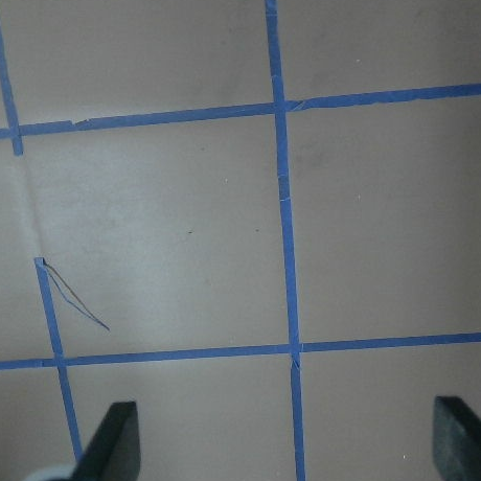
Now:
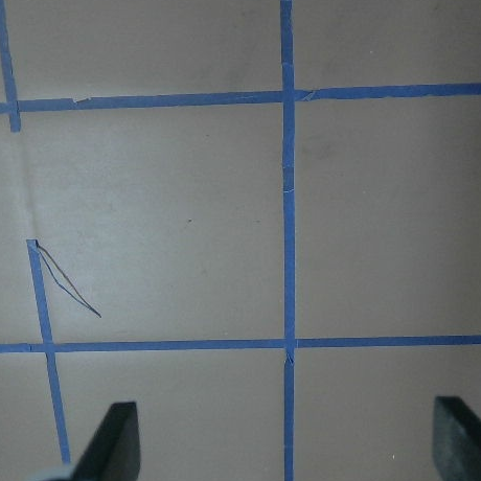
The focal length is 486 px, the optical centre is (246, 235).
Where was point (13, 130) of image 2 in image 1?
[16, 153]
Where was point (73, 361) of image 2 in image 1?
[84, 374]
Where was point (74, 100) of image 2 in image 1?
[73, 122]
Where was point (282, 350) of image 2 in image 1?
[288, 355]
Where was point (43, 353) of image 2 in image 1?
[54, 368]
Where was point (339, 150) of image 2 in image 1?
[332, 156]
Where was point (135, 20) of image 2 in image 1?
[127, 42]
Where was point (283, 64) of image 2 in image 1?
[273, 76]
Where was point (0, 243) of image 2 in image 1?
[9, 262]
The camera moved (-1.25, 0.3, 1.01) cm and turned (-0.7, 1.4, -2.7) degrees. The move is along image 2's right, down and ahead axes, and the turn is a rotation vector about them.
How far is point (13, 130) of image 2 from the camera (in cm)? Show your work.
In image 1: (16, 153)
Lens distortion: small
With the camera's turn undone = (16, 153) rotated by (0.7, -1.4, 2.7) degrees = (5, 135)
Shift in x = 5 - 13 = -8 px, too small to triangulate
Depth ≈ 43.8 cm
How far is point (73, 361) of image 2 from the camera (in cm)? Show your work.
In image 1: (84, 374)
Lens distortion: small
With the camera's turn undone = (84, 374) rotated by (0.7, -1.4, 2.7) degrees = (65, 361)
Shift in x = 65 - 73 = -8 px, too small to triangulate
Depth ≈ 50.1 cm
